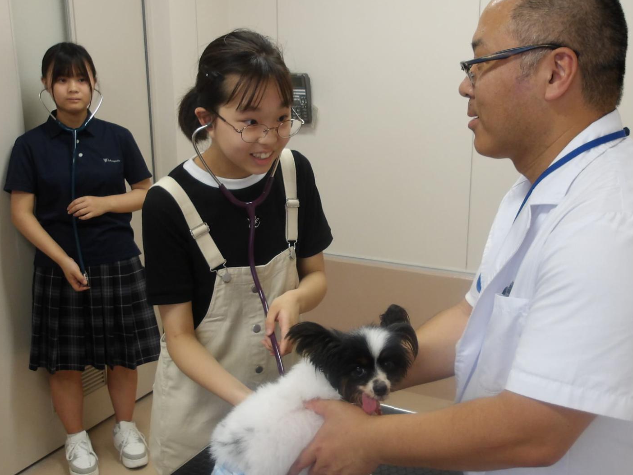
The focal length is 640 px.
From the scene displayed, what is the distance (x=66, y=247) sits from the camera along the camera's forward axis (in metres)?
2.57

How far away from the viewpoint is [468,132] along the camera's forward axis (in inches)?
112

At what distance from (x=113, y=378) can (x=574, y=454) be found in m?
2.35

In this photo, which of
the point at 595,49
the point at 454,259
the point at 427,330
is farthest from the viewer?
the point at 454,259

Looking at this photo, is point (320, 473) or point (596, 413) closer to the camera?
point (596, 413)

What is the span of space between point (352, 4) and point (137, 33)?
1.01 metres

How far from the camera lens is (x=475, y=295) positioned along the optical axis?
130 centimetres

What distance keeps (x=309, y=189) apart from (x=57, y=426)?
6.52 feet

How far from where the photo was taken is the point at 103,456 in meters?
2.89

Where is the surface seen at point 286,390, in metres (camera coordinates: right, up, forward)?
(-0.05, -0.28, 1.15)

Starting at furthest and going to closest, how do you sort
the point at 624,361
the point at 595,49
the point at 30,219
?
the point at 30,219 → the point at 595,49 → the point at 624,361

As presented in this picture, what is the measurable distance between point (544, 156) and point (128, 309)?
6.77ft

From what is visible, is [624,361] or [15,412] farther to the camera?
[15,412]

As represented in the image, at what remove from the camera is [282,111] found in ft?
4.46

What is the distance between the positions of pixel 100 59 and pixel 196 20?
561mm

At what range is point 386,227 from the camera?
3181mm

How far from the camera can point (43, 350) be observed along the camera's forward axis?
2.62 m

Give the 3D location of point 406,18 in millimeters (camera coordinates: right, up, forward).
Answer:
(411, 995, 2913)

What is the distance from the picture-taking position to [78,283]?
252 centimetres

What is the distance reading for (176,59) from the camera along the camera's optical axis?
10.2ft

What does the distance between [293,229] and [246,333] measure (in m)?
0.27

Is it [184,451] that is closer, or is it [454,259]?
[184,451]

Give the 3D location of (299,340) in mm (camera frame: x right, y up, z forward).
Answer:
(-30, -184, 1137)
